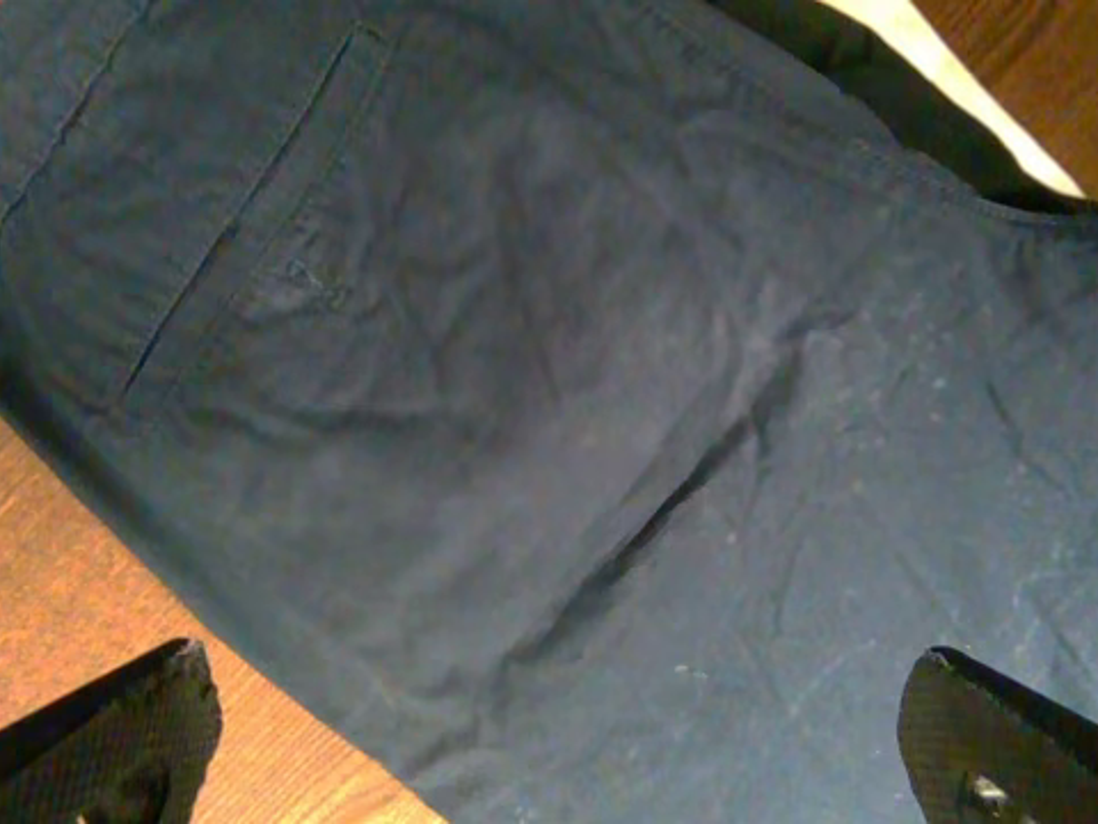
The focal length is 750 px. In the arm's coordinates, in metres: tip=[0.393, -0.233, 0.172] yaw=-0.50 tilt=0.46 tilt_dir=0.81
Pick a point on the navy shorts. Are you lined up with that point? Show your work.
Navy shorts: at (589, 413)
Going straight down, the gripper lands at: (501, 515)
Gap right in the image: about 0.030 m
Gap up in the image: about 0.036 m
Image right, in the arm's axes = (cos(yaw), sin(yaw)) = (cos(-0.50), sin(-0.50)) = (0.878, -0.479)
Image up, in the arm's axes = (-sin(yaw), cos(yaw)) = (0.479, 0.878)
Move = gap right * image right + gap up * image up = 0.030 * (0.878, -0.479) + 0.036 * (0.479, 0.878) = (0.044, 0.017) m
Target = tip + move = (0.393, -0.233) + (0.044, 0.017) = (0.437, -0.216) m
Distance to move = sqrt(0.044^2 + 0.017^2) = 0.047 m
Lined up (within 0.02 m)? 0.047 >= 0.02, so no
